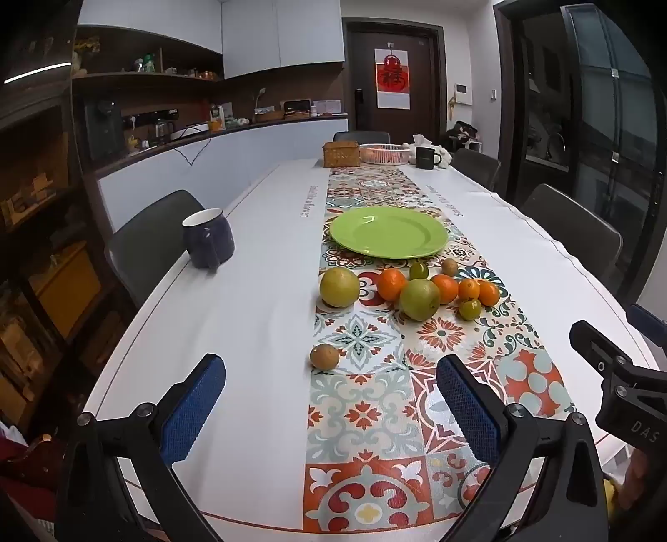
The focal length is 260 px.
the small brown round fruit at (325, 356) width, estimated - 2.9cm
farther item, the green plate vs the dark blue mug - the green plate
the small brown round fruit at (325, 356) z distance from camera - 23.8cm
